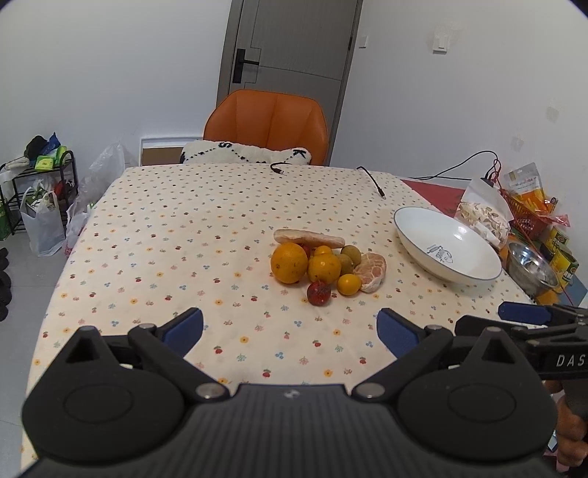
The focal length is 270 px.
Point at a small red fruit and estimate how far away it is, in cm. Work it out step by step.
Pixel: (318, 292)
Edges: (318, 281), (318, 306)
Apparent size = 306 - 281 = 25 px
True size: about 2.6 cm
Depth = focal length * true size / apparent size = 270 * 2.6 / 25 = 28.1 cm
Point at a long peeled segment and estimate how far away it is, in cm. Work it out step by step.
Pixel: (309, 238)
Edges: (274, 234), (345, 244)
Apparent size = sqrt((345 - 274)^2 + (244 - 234)^2) = 72 px
True size: about 9.1 cm
Depth = focal length * true size / apparent size = 270 * 9.1 / 72 = 34.1 cm
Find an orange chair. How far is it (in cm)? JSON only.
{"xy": [266, 123], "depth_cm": 101.2}
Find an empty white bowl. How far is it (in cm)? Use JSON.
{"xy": [447, 253], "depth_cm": 41.7}
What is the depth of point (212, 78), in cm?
144.8
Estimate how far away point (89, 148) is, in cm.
137.1
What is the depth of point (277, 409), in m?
0.053
